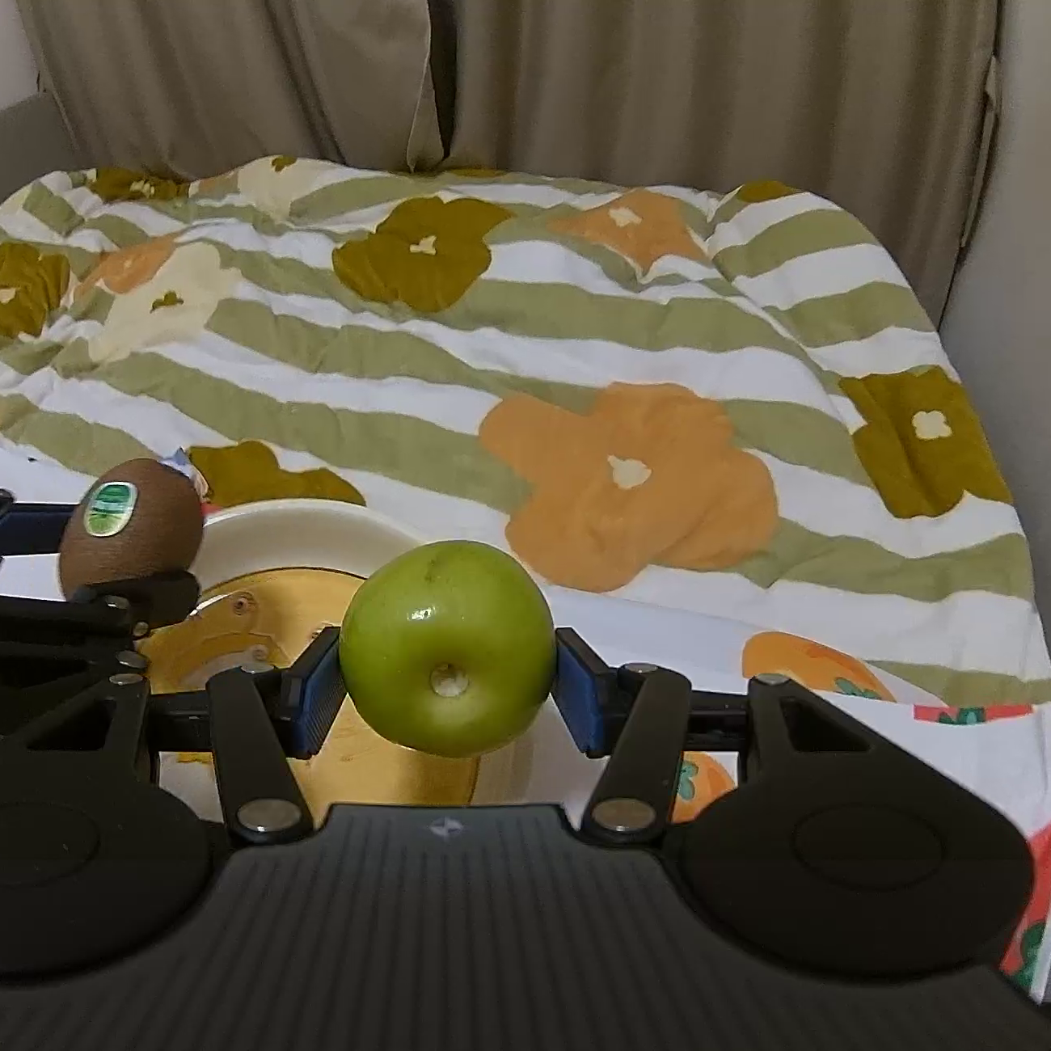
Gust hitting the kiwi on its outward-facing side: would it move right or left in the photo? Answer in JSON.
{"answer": "right"}
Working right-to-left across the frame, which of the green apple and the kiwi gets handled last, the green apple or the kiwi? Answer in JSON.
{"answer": "the kiwi"}
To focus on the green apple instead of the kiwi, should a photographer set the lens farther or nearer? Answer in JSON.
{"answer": "nearer"}
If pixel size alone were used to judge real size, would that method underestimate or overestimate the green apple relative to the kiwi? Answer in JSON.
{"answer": "overestimate"}
